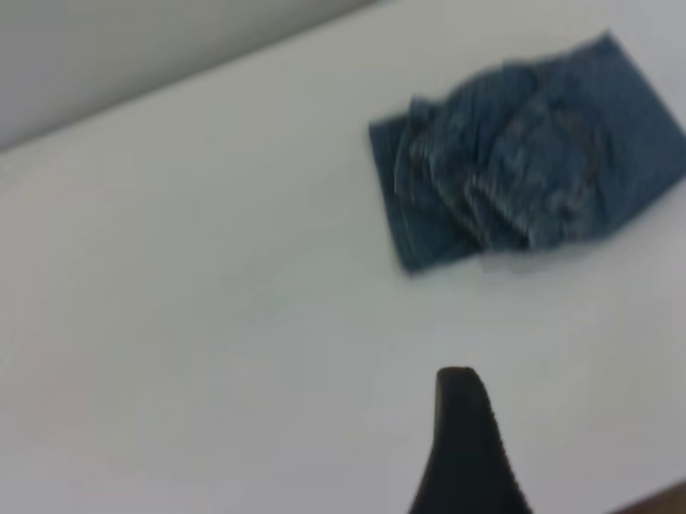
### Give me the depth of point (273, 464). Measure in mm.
525 millimeters.

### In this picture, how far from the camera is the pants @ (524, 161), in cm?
55.6 centimeters.

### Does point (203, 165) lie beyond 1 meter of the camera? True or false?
False.

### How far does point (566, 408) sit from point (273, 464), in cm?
23.7 centimeters.

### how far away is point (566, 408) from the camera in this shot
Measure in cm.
52.8 centimeters.

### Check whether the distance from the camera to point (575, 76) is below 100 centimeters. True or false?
True.

